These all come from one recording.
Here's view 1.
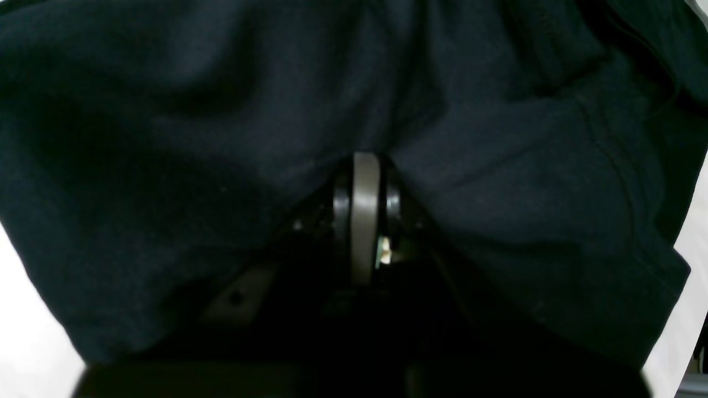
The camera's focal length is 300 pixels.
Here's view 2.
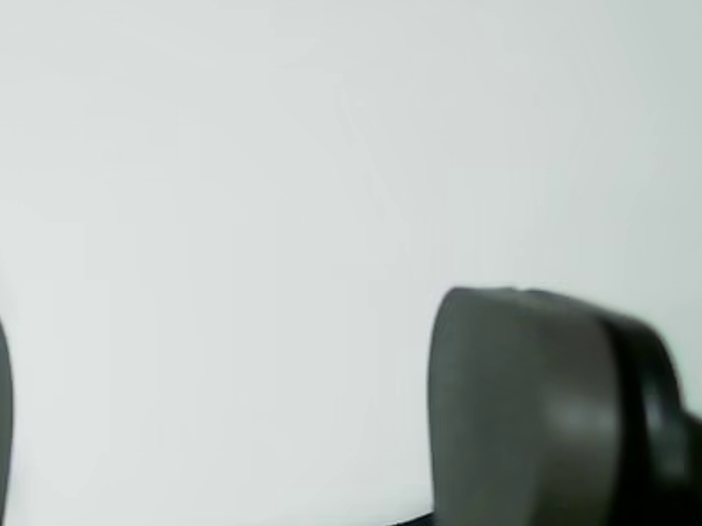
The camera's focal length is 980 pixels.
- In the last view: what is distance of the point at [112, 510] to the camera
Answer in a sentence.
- Seen from the camera, the point at [112, 510] lies at a depth of 9.9 in.
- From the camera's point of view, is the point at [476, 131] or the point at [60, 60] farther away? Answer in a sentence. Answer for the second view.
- Seen from the camera, of the point at [60, 60] and the point at [476, 131] the further one is the point at [476, 131].
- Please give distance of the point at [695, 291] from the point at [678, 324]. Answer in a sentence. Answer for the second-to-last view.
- The real-world distance between the point at [695, 291] and the point at [678, 324] is approximately 0.9 in.
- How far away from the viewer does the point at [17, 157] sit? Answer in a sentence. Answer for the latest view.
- The camera sees the point at [17, 157] at a depth of 10.3 in.
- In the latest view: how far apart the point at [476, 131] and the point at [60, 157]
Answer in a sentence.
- The vector from the point at [476, 131] to the point at [60, 157] has a length of 5.3 in.
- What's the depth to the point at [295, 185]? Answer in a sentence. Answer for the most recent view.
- Looking through the camera, the point at [295, 185] is about 11.7 in away.
